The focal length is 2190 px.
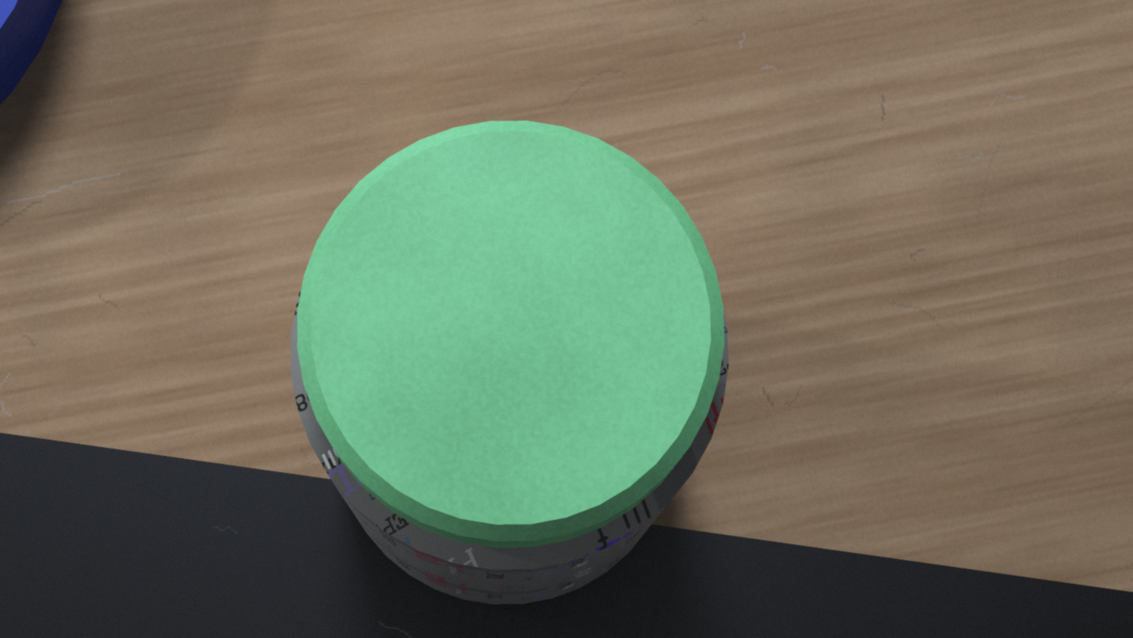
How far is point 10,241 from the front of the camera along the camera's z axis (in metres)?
0.408

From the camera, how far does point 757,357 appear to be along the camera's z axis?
1.342ft

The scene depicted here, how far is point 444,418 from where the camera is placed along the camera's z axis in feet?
0.942

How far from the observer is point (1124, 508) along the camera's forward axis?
1.332ft

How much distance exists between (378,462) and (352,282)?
0.079 feet

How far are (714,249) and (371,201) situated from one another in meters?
0.132

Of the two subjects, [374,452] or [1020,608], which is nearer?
[374,452]

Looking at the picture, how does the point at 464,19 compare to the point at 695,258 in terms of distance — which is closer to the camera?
the point at 695,258

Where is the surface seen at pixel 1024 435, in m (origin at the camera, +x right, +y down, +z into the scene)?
(0.085, 0.022, 0.408)

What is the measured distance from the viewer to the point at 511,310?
29.0cm

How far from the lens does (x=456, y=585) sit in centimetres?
35.8

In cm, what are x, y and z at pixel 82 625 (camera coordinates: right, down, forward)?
(-8.7, 5.5, 39.6)

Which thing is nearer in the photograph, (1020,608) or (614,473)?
(614,473)

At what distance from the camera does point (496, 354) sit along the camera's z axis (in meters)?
0.289

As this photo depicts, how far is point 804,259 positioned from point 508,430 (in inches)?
5.46

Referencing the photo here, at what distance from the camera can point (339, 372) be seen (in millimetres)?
288

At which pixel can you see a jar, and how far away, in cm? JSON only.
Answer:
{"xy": [509, 357], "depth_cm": 28.9}
